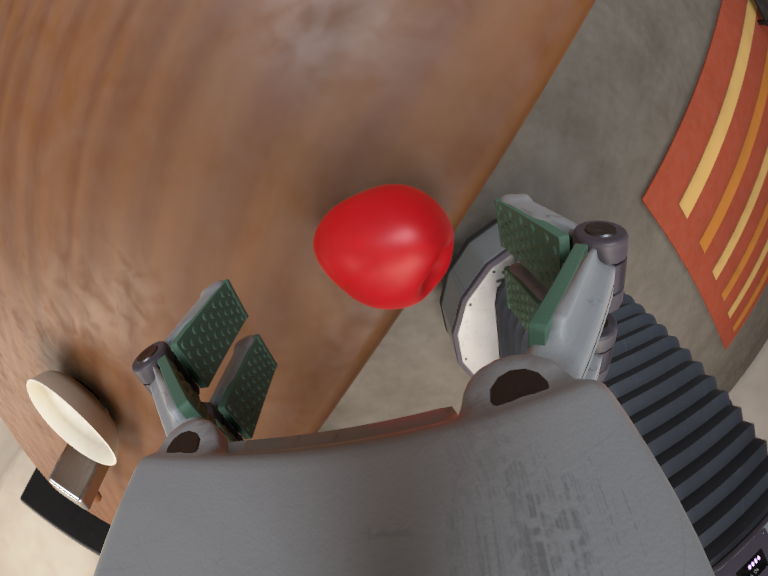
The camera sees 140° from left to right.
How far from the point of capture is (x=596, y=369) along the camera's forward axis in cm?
7.3

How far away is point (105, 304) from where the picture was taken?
191 mm

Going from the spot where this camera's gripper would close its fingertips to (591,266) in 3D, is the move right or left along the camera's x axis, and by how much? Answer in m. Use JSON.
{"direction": "right", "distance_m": 0.051}

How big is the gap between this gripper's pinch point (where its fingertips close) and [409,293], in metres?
0.017

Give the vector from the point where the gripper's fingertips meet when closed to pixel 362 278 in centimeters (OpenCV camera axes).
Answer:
(-0.4, -0.6, 0.0)

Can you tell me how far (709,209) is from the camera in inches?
36.58

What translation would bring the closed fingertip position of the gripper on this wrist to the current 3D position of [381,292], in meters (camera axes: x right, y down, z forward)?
(0.004, 0.000, 0.004)

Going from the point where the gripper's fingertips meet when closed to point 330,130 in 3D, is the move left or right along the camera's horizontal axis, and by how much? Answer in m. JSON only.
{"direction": "left", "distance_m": 0.023}

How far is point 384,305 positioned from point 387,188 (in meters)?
0.053

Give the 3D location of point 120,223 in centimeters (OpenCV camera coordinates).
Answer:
(-18.4, -4.5, 16.2)

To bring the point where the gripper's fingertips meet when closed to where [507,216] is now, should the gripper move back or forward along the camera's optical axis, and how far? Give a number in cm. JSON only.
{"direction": "back", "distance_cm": 2.7}

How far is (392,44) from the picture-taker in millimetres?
128

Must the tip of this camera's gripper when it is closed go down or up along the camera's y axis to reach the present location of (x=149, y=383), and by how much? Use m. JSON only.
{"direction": "down", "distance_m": 0.028}

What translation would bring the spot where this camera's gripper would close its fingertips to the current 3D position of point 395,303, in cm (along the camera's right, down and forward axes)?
(1.0, 0.5, 1.1)

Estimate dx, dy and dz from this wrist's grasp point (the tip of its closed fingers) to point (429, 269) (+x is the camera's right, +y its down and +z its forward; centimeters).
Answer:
(2.4, -0.9, -0.1)

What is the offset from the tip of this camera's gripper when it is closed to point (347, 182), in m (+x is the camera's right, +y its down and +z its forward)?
(-0.015, -0.059, 0.034)

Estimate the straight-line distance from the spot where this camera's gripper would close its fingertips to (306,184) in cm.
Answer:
7.7

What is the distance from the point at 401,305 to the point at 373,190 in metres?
0.054

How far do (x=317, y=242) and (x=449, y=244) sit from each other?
0.062 metres

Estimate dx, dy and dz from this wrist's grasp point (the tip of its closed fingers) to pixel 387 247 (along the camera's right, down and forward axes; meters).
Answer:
(0.007, -0.018, -0.008)
